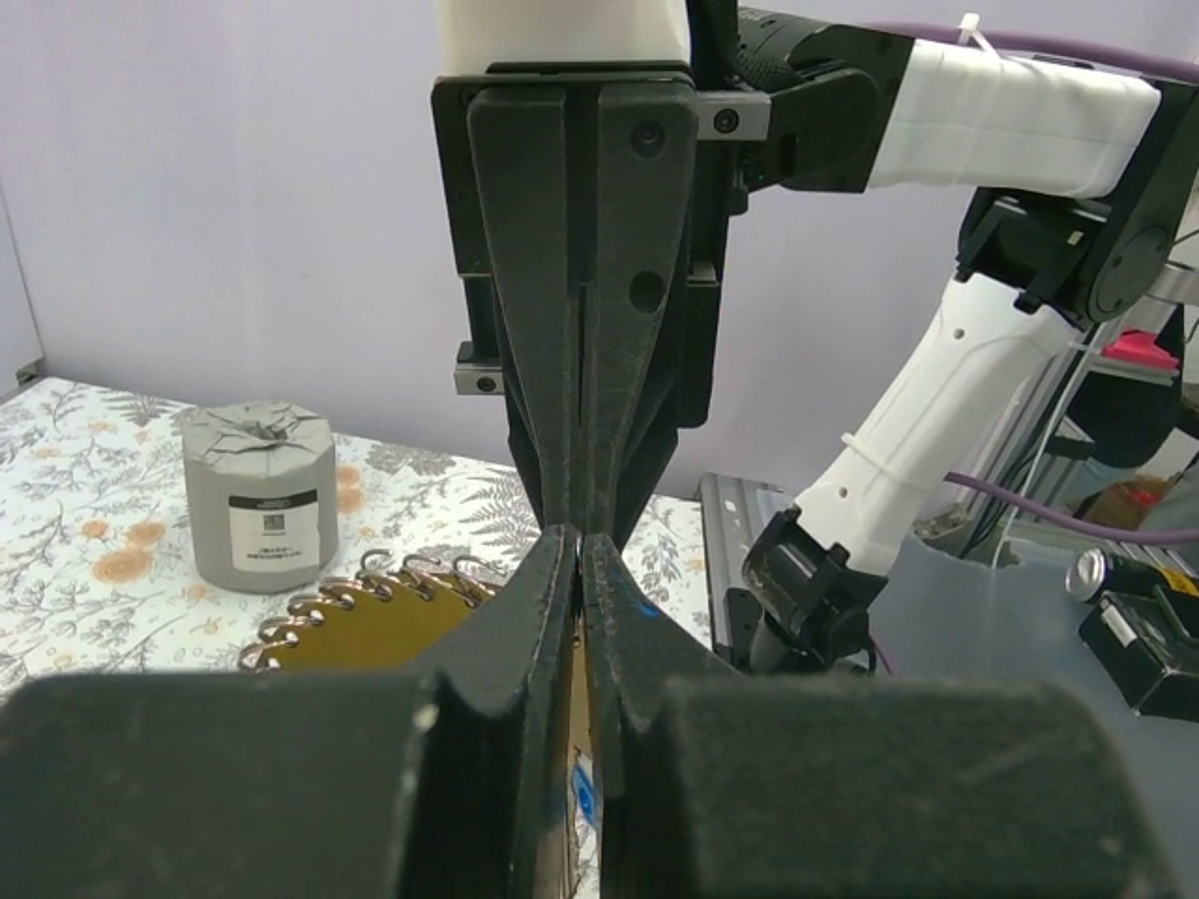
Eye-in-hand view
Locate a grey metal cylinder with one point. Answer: (261, 493)
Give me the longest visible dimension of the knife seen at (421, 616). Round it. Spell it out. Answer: not visible
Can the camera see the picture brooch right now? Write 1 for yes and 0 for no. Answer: 0
